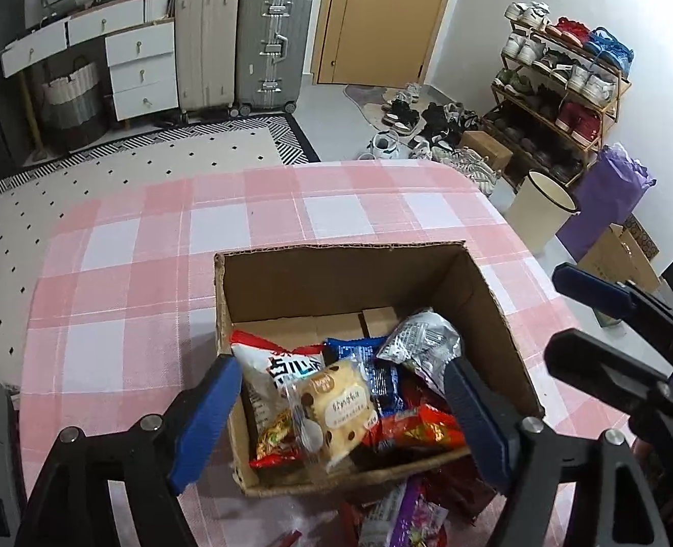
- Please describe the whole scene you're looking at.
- I'm looking down at a table with a pink and white checked cloth, where a cardboard container holds colourful snack packets, with more packets in front of it. Dark gripper parts with blue pads come in from the edges. Behind the table are white drawers, a large grey suitcase, a wooden door, and a lot of shoes on the floor and on a rack.
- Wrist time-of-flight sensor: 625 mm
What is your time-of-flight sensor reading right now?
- 625 mm
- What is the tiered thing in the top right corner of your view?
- A rack full of shoes
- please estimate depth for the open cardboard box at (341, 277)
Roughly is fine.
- 31 cm
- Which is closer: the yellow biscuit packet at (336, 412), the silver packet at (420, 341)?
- The yellow biscuit packet
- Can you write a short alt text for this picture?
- Robot grippers reach around a box of packaged snacks on a checked tablecloth.
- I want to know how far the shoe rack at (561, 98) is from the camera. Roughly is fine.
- 152 cm
